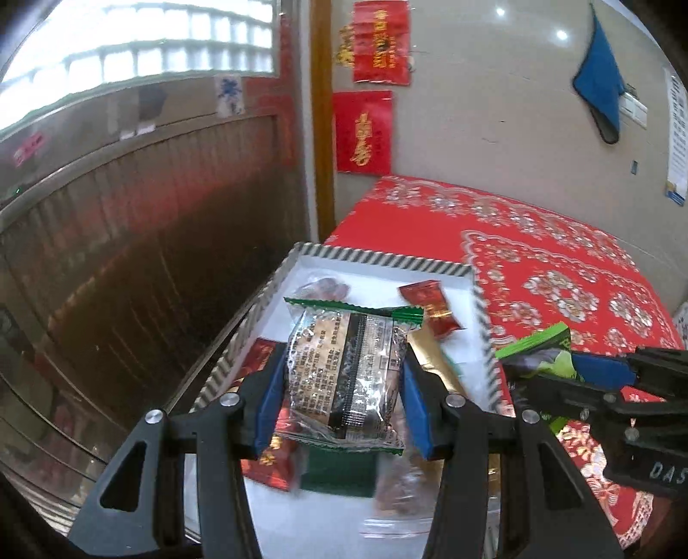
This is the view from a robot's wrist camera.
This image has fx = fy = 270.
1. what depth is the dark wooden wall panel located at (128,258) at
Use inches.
11.1 inches.
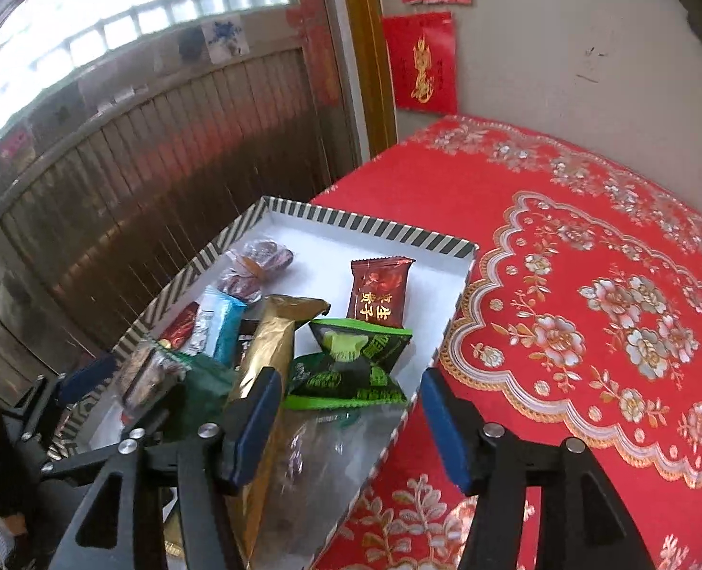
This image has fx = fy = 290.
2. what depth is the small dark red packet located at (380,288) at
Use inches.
8.1 inches.
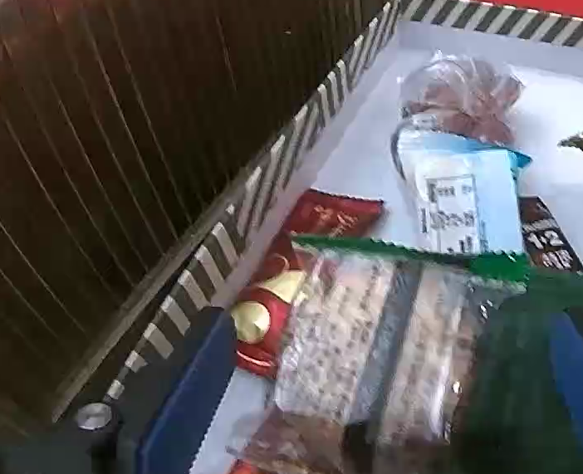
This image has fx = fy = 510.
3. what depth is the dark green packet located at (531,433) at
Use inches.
4.6 inches.
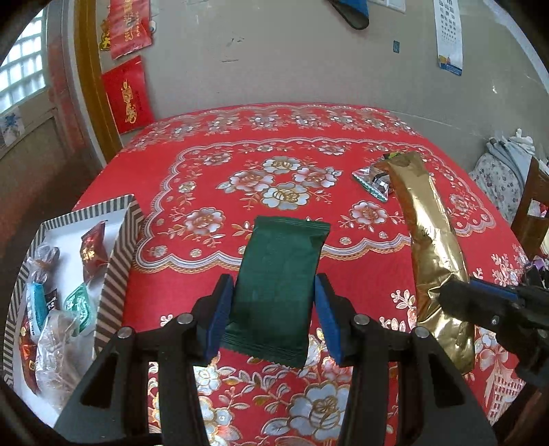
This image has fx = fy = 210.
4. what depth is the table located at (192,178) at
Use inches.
11.7 inches.
